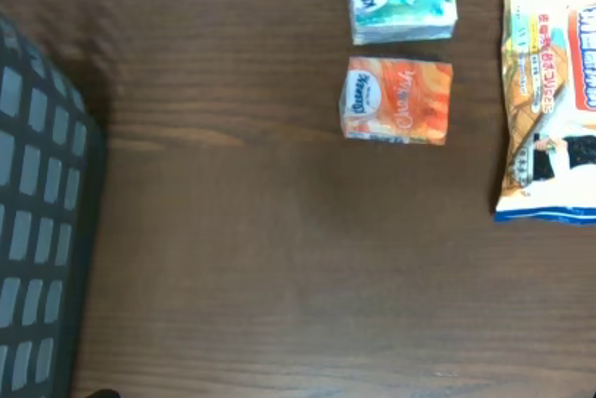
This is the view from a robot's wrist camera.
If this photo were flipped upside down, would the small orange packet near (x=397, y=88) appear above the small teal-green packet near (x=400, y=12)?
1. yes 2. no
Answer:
1. yes
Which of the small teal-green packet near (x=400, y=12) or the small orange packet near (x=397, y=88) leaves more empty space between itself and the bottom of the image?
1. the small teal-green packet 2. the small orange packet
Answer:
1. the small teal-green packet
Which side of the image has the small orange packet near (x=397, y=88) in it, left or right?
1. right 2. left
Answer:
1. right
